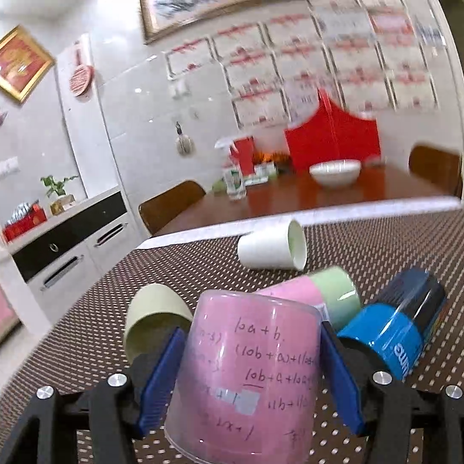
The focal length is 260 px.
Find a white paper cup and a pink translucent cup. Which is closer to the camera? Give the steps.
White paper cup: at (280, 246), depth ≈ 35.9 cm
Pink translucent cup: at (244, 397), depth ≈ 8.4 cm
Depths: 8.4 < 35.9
Closer to the camera: pink translucent cup
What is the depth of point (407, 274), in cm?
20.5
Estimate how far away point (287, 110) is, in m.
1.153
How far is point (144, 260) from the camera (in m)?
0.575
